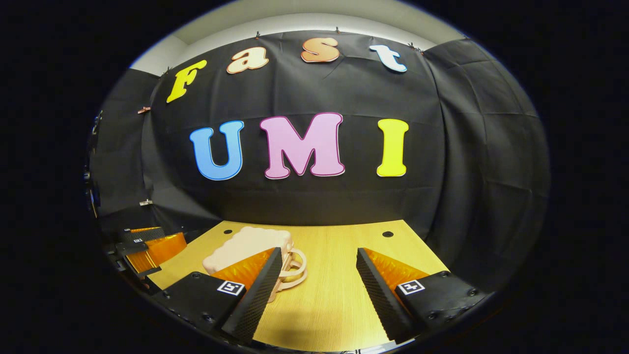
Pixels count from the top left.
- Taking 20 cm as the threshold, is point column 229, row 271 beyond it from the camera? Return a boolean.
- False
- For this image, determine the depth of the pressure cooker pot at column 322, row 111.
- Not in the image
- Who's farther from the camera here, the suitcase at column 245, row 245 or point column 247, row 221?
- Point column 247, row 221
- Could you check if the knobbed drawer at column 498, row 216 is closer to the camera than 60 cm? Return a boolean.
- No knobbed drawer in this image
